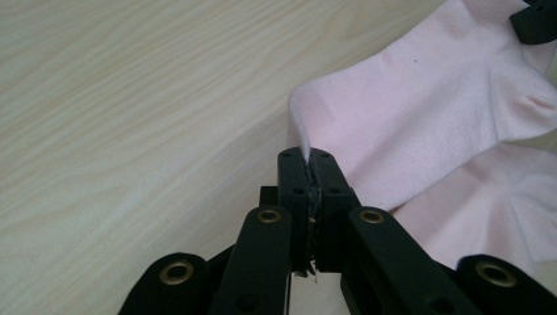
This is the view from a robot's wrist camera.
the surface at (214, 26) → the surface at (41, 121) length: 140 mm
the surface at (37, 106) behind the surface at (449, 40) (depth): 28 mm
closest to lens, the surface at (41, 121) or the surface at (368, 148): The surface at (368, 148)
